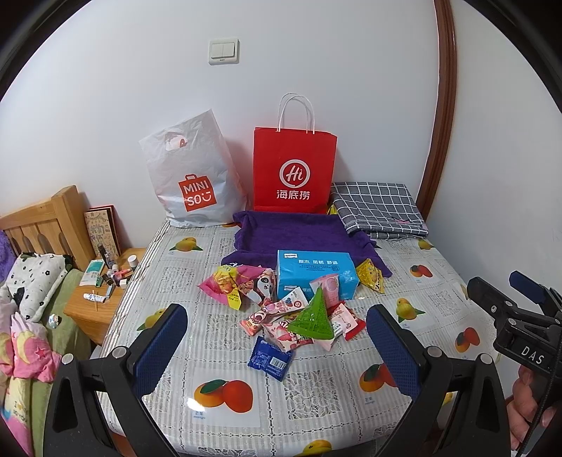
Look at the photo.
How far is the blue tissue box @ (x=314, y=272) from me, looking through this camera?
Roughly 39.2 centimetres from the viewpoint.
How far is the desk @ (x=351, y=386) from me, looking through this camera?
Roughly 26.2 centimetres from the viewpoint.
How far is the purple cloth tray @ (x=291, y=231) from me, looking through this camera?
Roughly 60.6 centimetres from the viewpoint.
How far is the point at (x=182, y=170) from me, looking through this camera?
Roughly 49.3 centimetres from the viewpoint.
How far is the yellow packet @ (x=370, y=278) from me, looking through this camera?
Roughly 42.8 centimetres from the viewpoint.
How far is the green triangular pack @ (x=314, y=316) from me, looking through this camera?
Roughly 31.7 centimetres from the viewpoint.
